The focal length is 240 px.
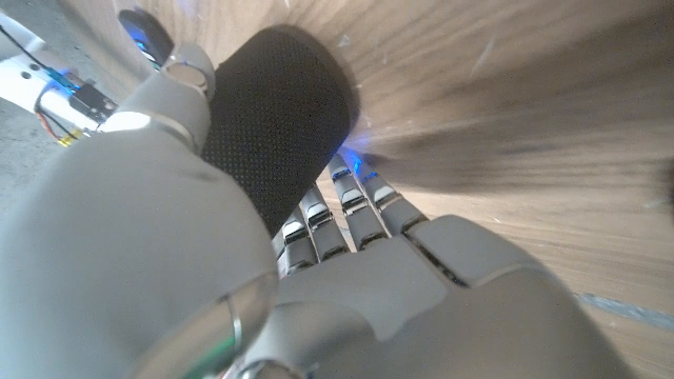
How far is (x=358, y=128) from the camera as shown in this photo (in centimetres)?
16.6

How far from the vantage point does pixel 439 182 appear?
0.523 feet

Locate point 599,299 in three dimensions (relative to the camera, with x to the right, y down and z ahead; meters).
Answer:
(0.175, 0.063, 0.155)

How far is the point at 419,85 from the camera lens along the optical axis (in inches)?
4.52

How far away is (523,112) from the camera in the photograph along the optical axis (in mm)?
97

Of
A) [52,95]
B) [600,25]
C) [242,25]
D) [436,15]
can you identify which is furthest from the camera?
[52,95]

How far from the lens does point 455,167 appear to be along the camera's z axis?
0.465 feet

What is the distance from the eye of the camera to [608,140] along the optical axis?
0.09 meters

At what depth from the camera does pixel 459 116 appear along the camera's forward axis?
11.5 cm

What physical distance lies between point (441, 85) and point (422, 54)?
16mm

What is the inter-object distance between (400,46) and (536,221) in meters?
0.12

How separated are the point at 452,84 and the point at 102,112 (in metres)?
0.41

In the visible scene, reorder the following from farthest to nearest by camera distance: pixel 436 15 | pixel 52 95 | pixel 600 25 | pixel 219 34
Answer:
pixel 52 95, pixel 219 34, pixel 436 15, pixel 600 25

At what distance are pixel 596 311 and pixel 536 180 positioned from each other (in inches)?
4.97

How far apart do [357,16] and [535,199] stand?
0.12 meters

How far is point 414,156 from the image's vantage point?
154 millimetres

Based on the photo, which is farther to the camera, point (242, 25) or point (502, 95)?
point (242, 25)

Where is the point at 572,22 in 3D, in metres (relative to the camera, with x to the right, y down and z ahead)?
(0.073, -0.048, 0.071)

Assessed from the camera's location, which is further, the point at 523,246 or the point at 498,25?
the point at 523,246

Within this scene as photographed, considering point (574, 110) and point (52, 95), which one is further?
point (52, 95)

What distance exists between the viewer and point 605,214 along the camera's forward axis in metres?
0.11

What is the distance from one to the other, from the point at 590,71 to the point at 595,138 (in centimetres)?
2.7

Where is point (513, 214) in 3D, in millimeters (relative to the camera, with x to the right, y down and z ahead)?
(110, 11, 142)
